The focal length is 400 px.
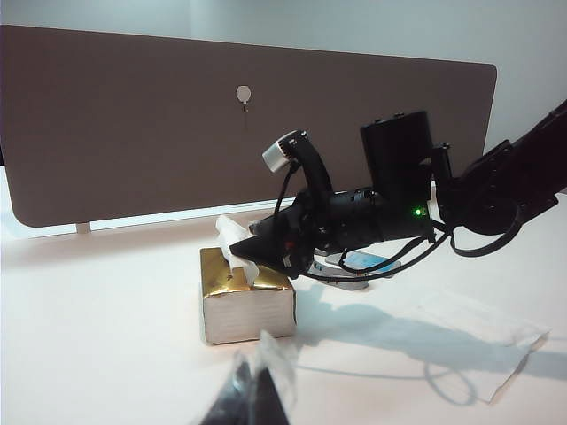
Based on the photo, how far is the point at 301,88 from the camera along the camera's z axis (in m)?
0.853

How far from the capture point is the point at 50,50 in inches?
24.24

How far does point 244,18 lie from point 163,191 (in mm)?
3018

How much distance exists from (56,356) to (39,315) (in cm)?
9.2

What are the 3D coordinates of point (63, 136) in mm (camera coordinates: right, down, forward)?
(-372, -126, 662)

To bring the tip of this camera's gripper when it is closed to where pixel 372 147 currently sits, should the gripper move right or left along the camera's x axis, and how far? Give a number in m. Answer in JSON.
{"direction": "right", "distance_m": 0.080}

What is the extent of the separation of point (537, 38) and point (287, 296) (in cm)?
120.3

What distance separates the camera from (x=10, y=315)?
468mm

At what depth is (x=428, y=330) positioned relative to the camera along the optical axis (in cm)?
47.0

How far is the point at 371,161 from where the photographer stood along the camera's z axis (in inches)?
14.04

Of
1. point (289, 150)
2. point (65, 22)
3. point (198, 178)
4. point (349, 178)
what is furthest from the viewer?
point (65, 22)

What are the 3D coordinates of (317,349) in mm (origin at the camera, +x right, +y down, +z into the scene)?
(28, 144, 428)

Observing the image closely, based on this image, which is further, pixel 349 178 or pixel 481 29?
pixel 481 29

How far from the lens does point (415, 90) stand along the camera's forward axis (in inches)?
39.90

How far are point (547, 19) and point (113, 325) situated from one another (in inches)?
52.82

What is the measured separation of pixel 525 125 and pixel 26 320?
1347 millimetres

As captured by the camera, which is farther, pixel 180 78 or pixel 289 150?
pixel 180 78

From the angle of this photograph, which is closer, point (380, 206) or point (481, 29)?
point (380, 206)

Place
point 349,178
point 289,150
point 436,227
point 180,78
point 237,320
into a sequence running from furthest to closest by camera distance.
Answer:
point 349,178, point 180,78, point 237,320, point 289,150, point 436,227

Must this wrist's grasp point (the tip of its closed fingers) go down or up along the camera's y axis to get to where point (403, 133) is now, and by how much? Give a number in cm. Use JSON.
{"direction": "up", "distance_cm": 10.4}

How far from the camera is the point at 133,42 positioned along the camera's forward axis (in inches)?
26.36

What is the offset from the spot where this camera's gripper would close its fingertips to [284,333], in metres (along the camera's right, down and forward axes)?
(0.002, 0.093, 0.343)

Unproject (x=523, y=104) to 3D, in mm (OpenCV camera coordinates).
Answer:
(711, -334, 1240)

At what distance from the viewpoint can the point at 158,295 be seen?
20.69 inches

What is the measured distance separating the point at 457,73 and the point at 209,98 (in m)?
0.682

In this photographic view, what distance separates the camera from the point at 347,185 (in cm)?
100.2

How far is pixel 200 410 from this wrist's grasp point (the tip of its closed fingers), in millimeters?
289
